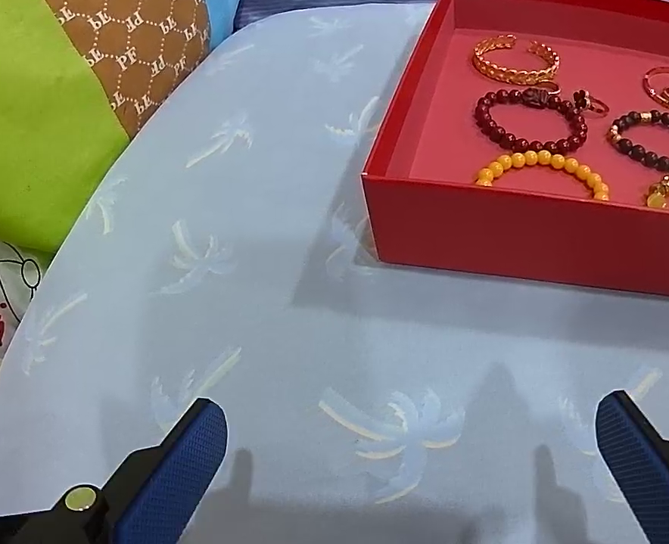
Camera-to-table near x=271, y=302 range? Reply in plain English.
About 19.9 centimetres.
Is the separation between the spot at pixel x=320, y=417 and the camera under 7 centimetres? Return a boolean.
False
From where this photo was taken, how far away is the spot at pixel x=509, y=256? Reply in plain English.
The camera is 16.8 centimetres from the spot at pixel x=509, y=256.
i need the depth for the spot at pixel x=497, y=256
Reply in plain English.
I'd say 17.0 centimetres.
